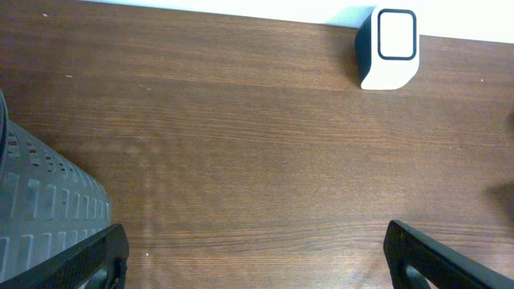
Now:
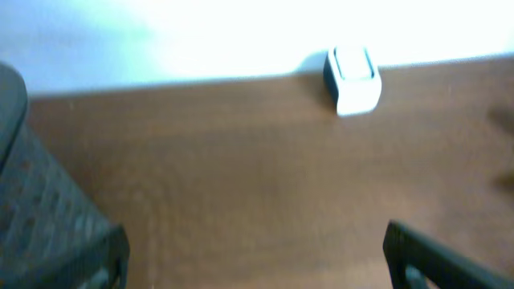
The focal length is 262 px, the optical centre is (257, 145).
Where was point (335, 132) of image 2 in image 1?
[353, 109]
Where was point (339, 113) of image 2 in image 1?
[362, 88]
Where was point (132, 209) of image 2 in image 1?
[125, 164]
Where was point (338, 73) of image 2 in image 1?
[376, 45]
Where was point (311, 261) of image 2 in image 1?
[303, 243]
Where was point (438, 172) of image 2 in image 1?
[441, 172]
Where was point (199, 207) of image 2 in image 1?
[199, 173]
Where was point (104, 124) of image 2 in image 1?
[90, 49]
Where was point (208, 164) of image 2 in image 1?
[212, 125]
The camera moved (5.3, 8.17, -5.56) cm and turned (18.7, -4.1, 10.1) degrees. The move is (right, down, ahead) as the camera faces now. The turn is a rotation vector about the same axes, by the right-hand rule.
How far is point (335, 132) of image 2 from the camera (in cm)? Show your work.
In image 1: (353, 109)
Lens distortion: small
With the camera's turn undone = (353, 109) rotated by (-18.7, 4.1, -10.1) degrees = (374, 176)
Disparity in y = 176 - 132 = 44 px
Pixels from centre = 176 - 145 = 31 px
Depth = (focal length * move down - pixels from centre * move ahead) / disparity = (262 * 8.17 - 31 * (-5.56)) / 44 = (2140.54 - (-172.36)) / 44 = 2312.9 / 44 = 52.6 cm
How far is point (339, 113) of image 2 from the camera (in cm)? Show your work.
In image 1: (362, 88)
Lens distortion: small
With the camera's turn undone = (362, 88) rotated by (-18.7, 4.1, -10.1) degrees = (377, 154)
Disparity in y = 154 - 113 = 41 px
Pixels from centre = 154 - 145 = 9 px
Depth = (focal length * move down - pixels from centre * move ahead) / disparity = (262 * 8.17 - 9 * (-5.56)) / 41 = (2140.54 - (-50.04)) / 41 = 2190.58 / 41 = 53.4 cm
